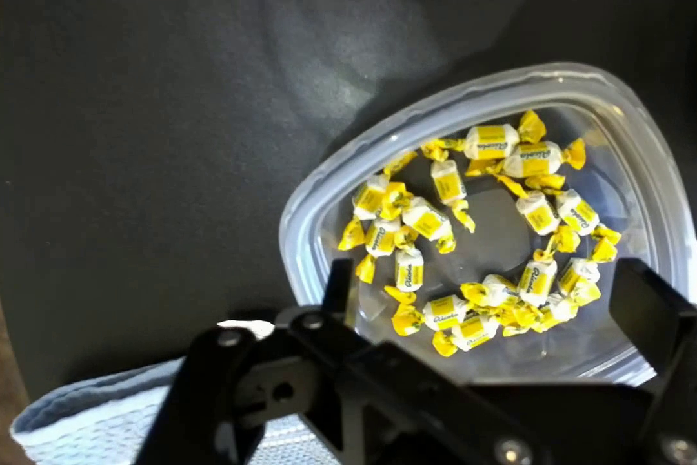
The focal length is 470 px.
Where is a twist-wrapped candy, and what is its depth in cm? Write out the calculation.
Location: (475, 331)
Opposite edges: (436, 349), (495, 319)
Span in the image = √((495 − 436)² + (349 − 319)²) = 66 px
True span ≈ 4.1 cm
Depth = focal length × true span ÷ span in the image = 470 × 4.1 ÷ 66 = 29.2 cm
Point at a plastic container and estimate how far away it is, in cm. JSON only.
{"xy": [578, 341], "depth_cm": 27.7}
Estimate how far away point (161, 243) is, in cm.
27.0
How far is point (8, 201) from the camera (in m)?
0.26
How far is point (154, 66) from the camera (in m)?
0.23
